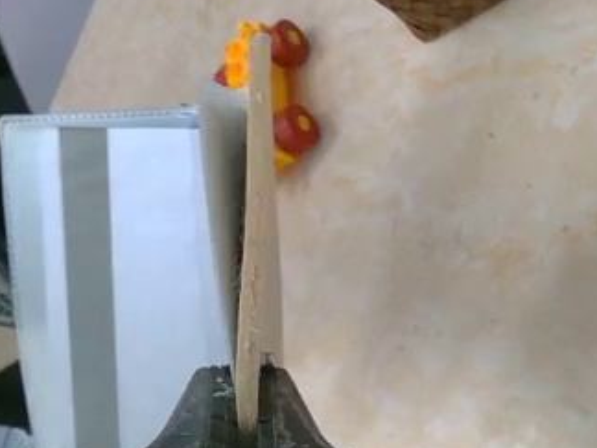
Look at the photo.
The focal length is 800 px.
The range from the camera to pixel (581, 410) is 31 cm.
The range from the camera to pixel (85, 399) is 20 cm.
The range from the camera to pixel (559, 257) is 33 cm.
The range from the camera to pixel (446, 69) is 41 cm.
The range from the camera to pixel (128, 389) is 20 cm.
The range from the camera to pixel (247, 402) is 12 cm.
